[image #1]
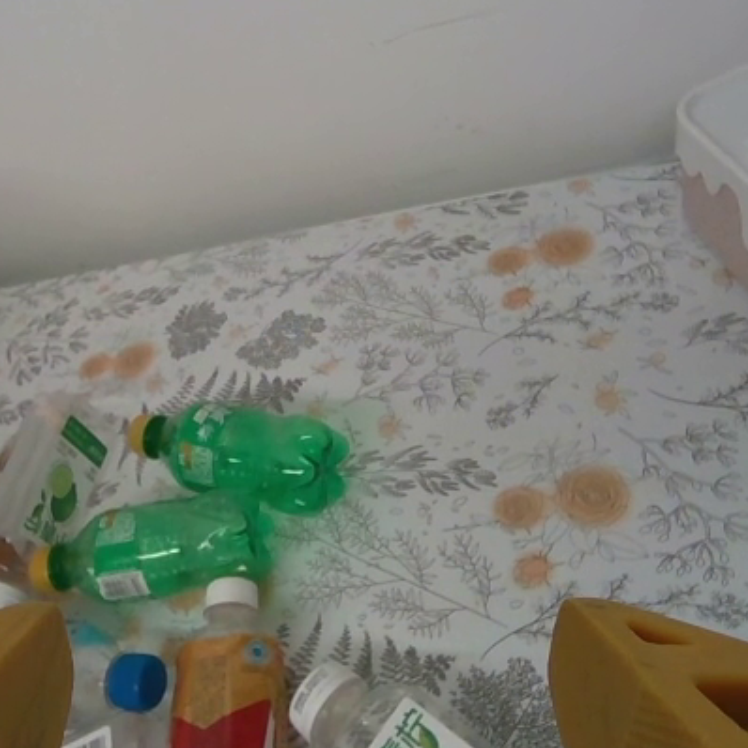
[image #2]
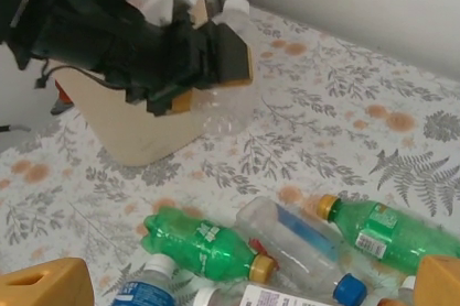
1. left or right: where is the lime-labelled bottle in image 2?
right
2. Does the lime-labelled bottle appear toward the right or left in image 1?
left
